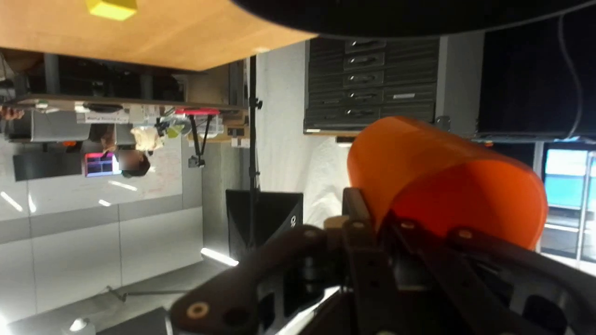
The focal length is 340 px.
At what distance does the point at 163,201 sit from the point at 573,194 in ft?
16.472

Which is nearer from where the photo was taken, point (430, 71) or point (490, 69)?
point (430, 71)

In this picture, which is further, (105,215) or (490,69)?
(105,215)

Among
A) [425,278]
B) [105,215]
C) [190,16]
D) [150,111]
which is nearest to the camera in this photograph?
[425,278]

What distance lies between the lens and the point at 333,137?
2.167m

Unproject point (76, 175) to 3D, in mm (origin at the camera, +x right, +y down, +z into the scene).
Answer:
(-2856, 80, 4374)

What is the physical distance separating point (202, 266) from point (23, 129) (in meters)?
3.265

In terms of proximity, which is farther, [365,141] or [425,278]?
[365,141]

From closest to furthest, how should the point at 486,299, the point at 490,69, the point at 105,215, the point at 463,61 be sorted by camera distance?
the point at 486,299, the point at 463,61, the point at 490,69, the point at 105,215

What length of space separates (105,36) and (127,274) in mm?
5389

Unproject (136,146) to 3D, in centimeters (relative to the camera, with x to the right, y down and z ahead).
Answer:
(-151.5, -21.1, 318.2)

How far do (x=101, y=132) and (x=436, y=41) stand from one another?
118.28 inches

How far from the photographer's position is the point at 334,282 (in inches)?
4.94

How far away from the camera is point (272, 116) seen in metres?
2.001

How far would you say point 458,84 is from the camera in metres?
1.493

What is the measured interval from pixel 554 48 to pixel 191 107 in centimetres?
205.8

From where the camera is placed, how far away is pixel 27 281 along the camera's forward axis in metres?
4.151

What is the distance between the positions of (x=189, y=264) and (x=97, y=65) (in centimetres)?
396.4

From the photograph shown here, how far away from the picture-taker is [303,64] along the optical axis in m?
1.915

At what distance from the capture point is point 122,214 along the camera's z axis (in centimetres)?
491.0

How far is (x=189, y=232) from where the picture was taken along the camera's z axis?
5.693m

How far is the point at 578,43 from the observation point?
1.534m

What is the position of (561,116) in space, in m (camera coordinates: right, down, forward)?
(1.227, -0.250, 1.602)
